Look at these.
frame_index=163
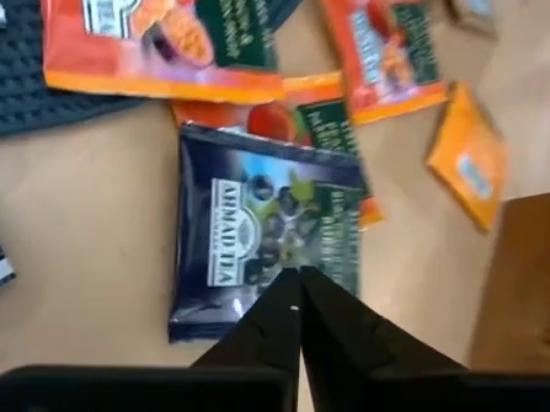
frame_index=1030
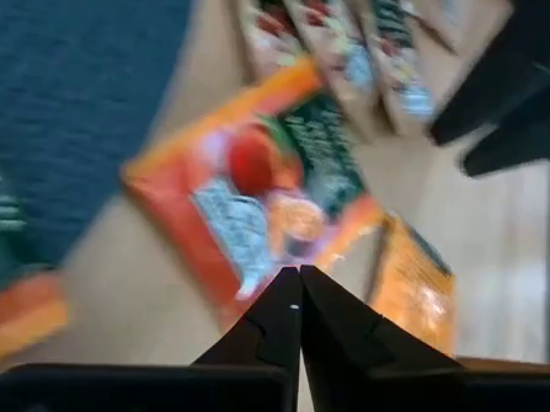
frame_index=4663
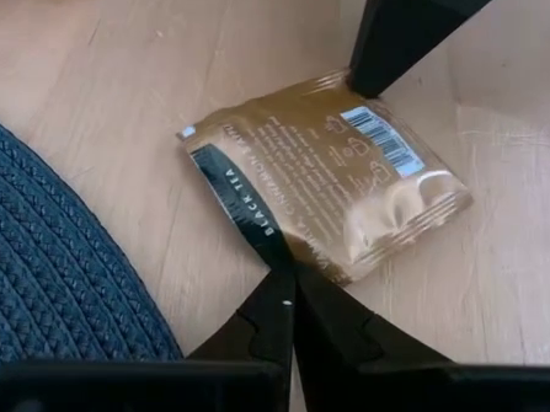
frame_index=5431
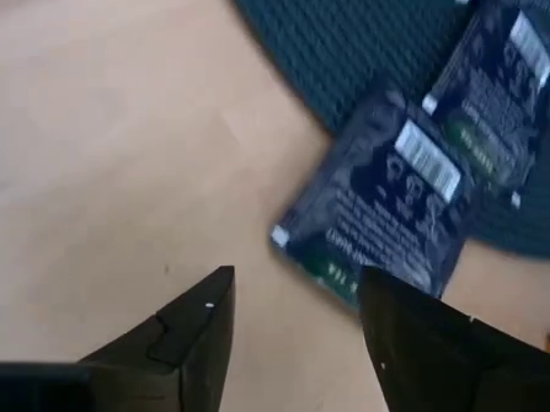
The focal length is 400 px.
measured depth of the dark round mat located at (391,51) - 0.154 m
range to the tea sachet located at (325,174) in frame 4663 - 0.100 m
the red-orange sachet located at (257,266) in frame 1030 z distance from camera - 0.118 m
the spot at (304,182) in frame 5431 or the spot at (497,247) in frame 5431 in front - The spot at (304,182) in frame 5431
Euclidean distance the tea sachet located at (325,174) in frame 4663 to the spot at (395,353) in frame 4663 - 0.049 m
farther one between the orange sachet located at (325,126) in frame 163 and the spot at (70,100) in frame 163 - The orange sachet located at (325,126) in frame 163
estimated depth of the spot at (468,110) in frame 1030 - 0.129 m
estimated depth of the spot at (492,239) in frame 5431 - 0.171 m
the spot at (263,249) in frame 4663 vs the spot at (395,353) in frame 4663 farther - The spot at (263,249) in frame 4663
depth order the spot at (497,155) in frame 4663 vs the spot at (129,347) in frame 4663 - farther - The spot at (497,155) in frame 4663
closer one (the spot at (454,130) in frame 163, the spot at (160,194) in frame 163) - The spot at (160,194) in frame 163
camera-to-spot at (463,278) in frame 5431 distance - 0.162 m
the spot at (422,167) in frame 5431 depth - 0.147 m
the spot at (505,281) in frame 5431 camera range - 0.173 m
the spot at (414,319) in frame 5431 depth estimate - 0.077 m
